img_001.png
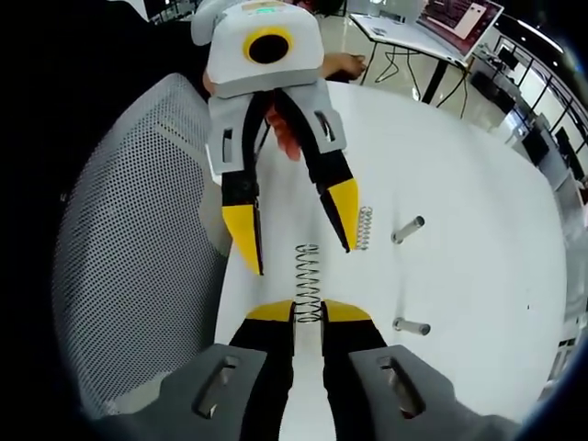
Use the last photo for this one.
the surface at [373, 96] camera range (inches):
14
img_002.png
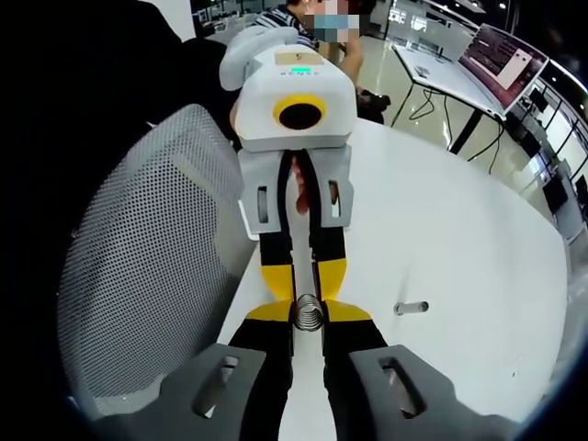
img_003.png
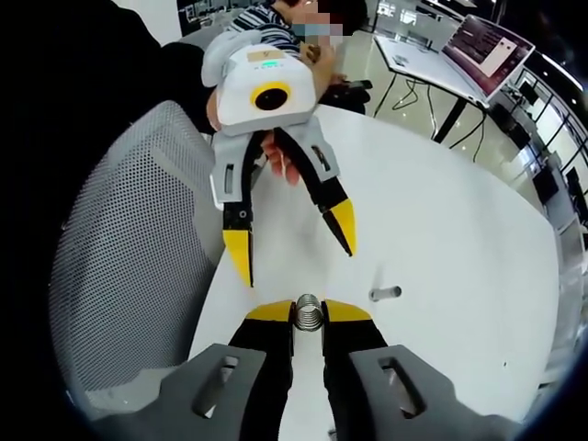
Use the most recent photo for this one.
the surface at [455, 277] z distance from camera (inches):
9
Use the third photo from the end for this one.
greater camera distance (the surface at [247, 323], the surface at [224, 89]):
surface at [224, 89]
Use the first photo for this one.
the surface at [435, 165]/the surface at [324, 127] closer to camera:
surface at [324, 127]
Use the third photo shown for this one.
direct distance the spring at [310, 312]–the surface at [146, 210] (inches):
8
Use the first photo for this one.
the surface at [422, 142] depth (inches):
11
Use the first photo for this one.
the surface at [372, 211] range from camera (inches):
9
